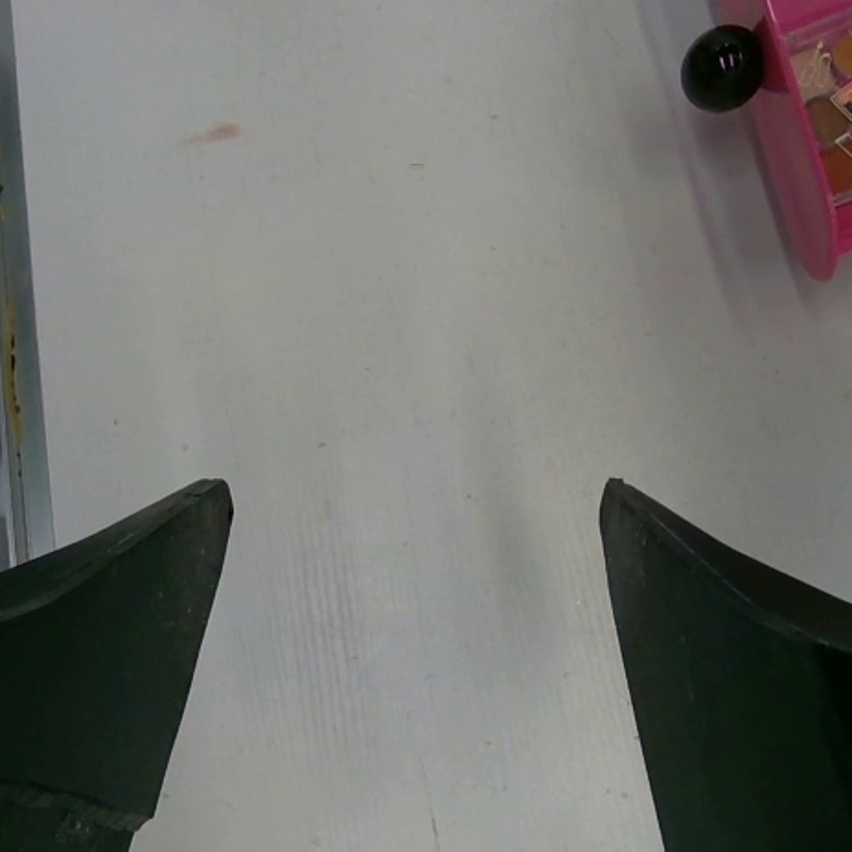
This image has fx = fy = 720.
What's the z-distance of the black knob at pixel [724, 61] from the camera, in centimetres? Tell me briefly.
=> The black knob at pixel [724, 61] appears at a camera distance of 26.3 cm.
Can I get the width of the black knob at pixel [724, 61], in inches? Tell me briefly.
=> For the black knob at pixel [724, 61], the width is 1.1 in.
